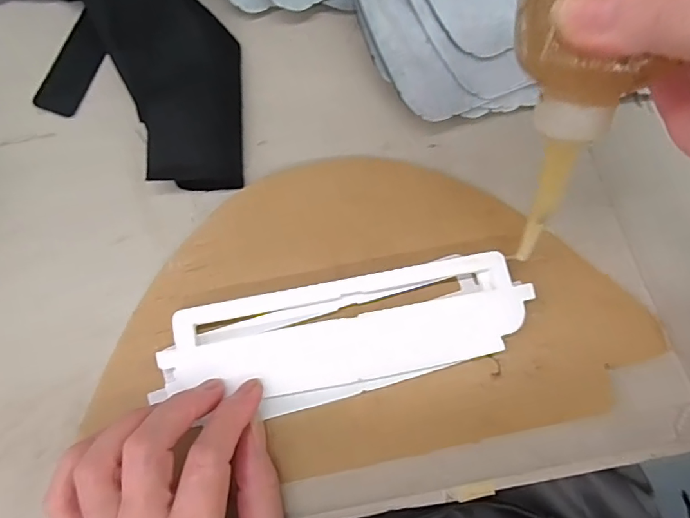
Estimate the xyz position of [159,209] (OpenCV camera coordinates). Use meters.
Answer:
(-0.108, -0.029, 0.276)

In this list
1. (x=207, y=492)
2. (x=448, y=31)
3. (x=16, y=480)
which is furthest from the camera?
(x=448, y=31)

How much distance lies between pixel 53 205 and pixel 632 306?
326 mm

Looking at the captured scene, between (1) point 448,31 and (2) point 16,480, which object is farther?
(1) point 448,31

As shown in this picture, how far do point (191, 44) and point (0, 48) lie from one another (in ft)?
0.427

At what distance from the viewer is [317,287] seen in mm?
270

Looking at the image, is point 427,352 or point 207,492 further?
point 427,352

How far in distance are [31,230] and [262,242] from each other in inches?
5.27

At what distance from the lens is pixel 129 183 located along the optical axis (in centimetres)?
27.4

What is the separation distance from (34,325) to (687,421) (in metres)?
0.340

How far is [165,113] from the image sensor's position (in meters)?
0.271

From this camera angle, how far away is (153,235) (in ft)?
0.897

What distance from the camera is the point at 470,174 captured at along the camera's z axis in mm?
297

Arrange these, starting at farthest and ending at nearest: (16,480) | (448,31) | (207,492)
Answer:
(448,31)
(16,480)
(207,492)

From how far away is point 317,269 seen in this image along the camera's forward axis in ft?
0.900

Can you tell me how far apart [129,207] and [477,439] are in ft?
0.744

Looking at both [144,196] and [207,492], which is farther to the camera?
[144,196]

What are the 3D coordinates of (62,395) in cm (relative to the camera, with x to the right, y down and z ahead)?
(-15.3, 7.4, 25.5)

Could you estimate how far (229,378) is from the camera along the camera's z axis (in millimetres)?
249

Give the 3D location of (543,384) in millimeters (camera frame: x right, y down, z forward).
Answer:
(100, 64, 268)

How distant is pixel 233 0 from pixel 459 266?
212 millimetres

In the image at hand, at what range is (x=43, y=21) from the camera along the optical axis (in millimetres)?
293

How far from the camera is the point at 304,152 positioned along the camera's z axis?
0.963 feet
